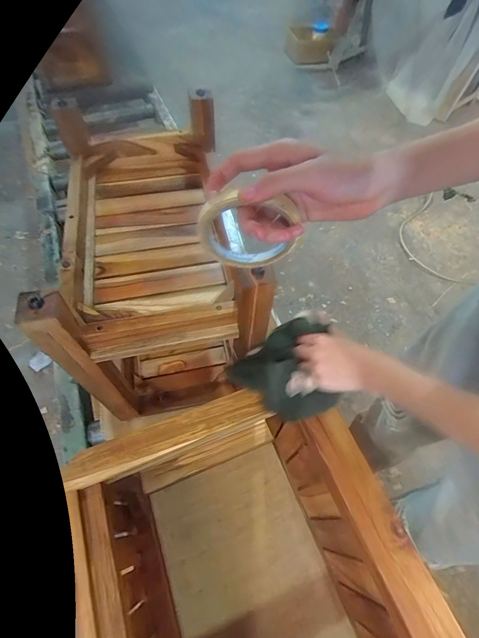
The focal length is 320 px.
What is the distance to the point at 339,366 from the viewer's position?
440 mm

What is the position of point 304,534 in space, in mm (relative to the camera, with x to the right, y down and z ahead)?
(128, 426, 639)

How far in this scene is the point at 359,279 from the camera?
1.516 m

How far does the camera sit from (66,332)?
403 mm

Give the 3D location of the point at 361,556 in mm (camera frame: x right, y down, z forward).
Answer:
(157, 305, 416)

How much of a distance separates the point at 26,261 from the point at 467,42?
109.58 inches

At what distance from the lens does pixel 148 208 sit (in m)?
0.653

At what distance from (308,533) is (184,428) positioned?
391 mm

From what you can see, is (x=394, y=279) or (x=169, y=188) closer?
(x=169, y=188)

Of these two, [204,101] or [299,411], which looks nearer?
[299,411]

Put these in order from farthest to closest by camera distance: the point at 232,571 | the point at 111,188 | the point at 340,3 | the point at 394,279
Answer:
the point at 340,3
the point at 394,279
the point at 111,188
the point at 232,571

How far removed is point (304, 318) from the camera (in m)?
0.503

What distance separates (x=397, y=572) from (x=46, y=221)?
1380mm

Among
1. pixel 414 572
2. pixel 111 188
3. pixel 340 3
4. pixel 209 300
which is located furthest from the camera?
pixel 340 3

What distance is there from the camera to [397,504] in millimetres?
615

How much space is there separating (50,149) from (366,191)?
184.1cm

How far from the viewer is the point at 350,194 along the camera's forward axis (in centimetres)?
24.8

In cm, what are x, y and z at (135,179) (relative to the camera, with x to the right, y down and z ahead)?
(-23.0, -30.9, 71.5)

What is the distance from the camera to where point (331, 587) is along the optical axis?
0.600m

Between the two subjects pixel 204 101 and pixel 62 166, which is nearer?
pixel 204 101

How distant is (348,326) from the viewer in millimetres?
1339

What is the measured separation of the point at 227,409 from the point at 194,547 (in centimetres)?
36.2

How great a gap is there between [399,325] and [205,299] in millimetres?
1083
